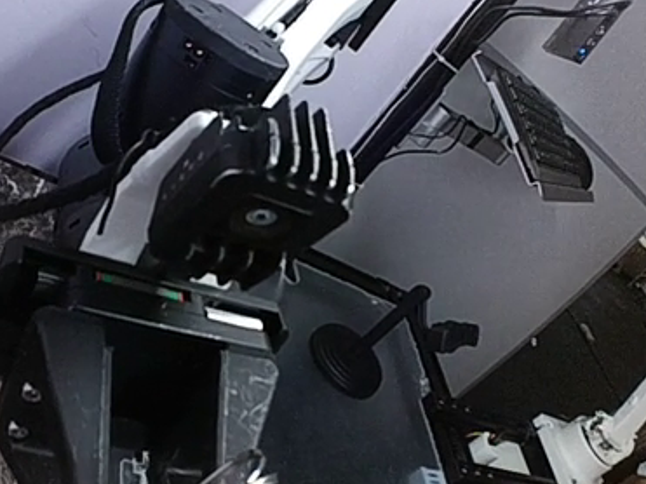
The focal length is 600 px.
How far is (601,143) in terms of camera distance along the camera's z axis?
1110 millimetres

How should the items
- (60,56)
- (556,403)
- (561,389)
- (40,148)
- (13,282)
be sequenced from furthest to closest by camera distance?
(561,389)
(556,403)
(40,148)
(60,56)
(13,282)

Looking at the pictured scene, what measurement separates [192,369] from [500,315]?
1.271 m

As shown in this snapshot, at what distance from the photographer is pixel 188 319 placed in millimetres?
180

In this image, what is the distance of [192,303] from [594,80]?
3.393 feet

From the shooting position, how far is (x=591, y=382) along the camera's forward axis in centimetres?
378.7

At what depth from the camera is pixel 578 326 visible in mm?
4462

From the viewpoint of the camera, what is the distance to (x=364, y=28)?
468 mm

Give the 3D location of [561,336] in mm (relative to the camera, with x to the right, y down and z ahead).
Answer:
(1710, 662, 4009)

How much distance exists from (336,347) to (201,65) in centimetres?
58.9

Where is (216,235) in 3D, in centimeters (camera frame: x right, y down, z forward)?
(-2.6, -0.1, 14.2)

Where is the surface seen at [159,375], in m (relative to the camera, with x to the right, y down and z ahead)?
(-0.052, 0.043, 0.183)

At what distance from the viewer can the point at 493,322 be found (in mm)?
1375

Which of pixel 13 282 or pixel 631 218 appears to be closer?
pixel 13 282

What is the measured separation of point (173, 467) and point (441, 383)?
2.513 ft

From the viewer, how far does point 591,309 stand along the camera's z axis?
15.437ft

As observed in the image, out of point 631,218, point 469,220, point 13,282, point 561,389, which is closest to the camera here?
point 13,282

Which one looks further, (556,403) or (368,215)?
(556,403)

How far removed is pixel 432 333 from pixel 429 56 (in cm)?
33.4

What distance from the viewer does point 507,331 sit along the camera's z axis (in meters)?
1.414

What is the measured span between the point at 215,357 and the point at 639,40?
3.589 ft

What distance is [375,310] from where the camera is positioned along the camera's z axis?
0.917 m
